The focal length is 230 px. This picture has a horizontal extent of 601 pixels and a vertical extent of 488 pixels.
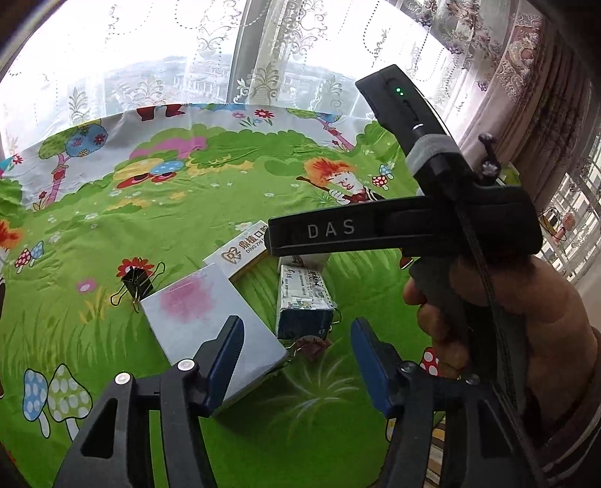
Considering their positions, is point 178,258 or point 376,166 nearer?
point 178,258

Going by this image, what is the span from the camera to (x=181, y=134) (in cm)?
35.2

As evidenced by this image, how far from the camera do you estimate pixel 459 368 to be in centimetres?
9.7

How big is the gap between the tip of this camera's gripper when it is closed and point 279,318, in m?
0.012

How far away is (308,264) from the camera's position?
200 millimetres

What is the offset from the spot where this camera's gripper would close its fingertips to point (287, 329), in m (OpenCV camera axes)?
(-0.005, 0.008, 0.007)

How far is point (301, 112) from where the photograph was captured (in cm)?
50.2

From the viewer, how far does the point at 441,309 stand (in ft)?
0.353

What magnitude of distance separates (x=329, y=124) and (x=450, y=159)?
0.537 m

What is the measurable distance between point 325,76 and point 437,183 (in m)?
0.594

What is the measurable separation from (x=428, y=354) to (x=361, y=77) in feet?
2.230

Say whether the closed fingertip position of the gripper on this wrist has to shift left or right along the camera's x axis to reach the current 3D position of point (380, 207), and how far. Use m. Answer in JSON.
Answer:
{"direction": "right", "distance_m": 0.034}

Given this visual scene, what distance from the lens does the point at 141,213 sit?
0.754ft

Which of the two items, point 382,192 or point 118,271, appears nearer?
point 118,271

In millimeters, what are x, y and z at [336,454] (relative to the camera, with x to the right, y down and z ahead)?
(29, 143, 122)

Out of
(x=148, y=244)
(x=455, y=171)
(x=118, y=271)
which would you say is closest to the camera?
(x=455, y=171)

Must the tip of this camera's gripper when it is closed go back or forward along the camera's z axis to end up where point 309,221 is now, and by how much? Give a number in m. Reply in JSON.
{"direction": "back", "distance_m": 0.020}

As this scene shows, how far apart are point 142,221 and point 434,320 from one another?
0.287 metres

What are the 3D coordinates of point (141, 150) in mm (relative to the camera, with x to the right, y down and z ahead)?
(-282, -198, 318)

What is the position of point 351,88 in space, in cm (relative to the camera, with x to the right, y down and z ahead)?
(15.4, -47.3, 50.1)

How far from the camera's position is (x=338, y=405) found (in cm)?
15.0

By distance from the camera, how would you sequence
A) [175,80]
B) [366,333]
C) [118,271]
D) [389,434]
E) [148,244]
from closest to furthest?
1. [366,333]
2. [389,434]
3. [118,271]
4. [148,244]
5. [175,80]

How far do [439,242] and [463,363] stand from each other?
76 millimetres

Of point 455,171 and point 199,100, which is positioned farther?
point 199,100

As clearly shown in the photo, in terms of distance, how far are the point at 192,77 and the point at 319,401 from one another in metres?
0.619

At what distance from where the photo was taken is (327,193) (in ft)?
1.111

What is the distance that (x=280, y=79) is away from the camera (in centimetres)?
42.7
